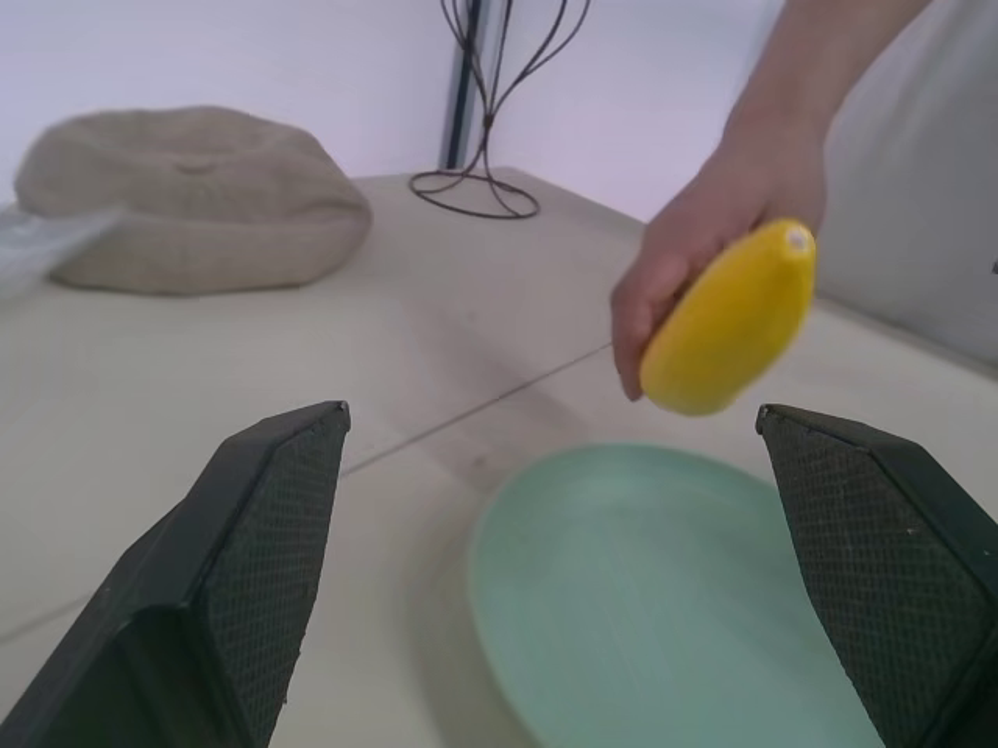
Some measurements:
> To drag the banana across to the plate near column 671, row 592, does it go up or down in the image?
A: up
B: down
B: down
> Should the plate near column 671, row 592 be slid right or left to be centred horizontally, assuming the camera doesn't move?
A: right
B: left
B: left
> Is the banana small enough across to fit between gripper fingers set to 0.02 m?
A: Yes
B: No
B: No
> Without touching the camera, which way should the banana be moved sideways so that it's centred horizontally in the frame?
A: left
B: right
A: left
